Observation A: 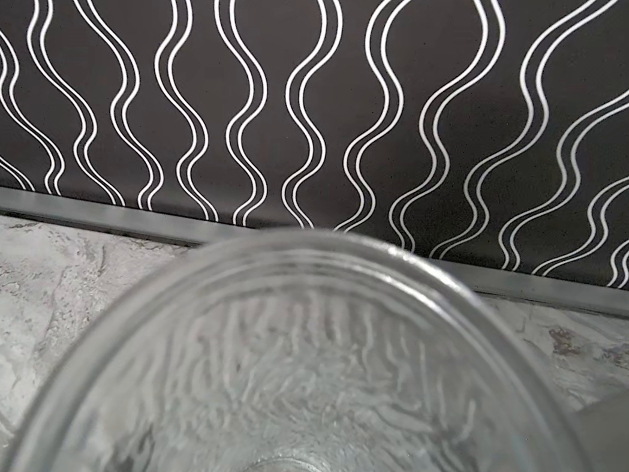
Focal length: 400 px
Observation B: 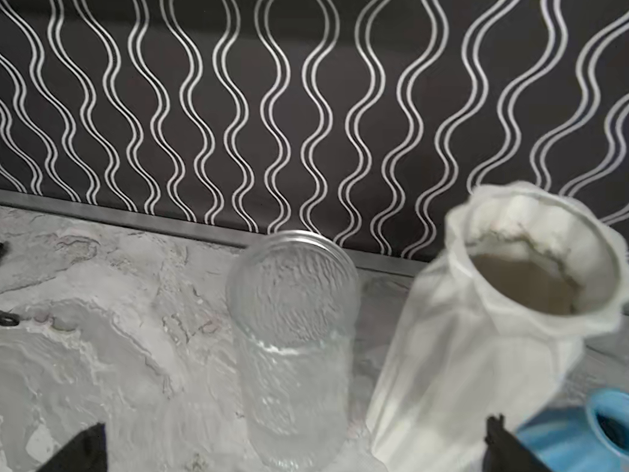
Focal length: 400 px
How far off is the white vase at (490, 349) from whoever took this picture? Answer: 7 inches
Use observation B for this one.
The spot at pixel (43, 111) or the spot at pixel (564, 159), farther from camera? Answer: the spot at pixel (43, 111)
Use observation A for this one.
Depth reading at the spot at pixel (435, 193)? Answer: 11 inches
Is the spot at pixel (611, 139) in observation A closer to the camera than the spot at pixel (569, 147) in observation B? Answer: yes
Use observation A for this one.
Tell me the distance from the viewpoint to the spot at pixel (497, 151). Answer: 10 inches
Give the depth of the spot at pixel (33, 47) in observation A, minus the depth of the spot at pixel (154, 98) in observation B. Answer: -6 inches
